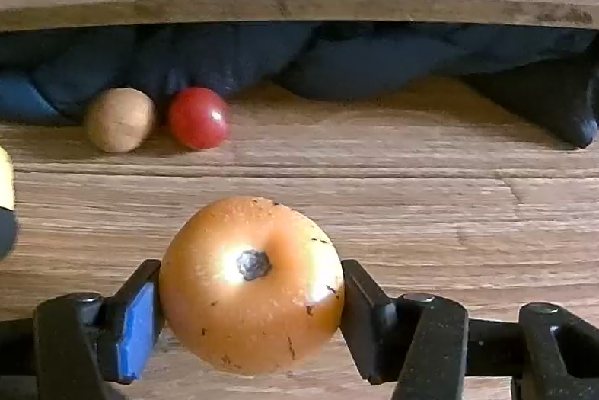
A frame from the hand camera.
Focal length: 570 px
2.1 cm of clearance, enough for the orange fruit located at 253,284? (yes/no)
no
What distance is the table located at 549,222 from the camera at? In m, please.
I'd estimate 0.200 m.
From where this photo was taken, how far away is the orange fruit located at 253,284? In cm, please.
12.1 cm from the camera.
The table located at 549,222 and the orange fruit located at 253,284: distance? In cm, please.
Best guess: 14.1 cm.
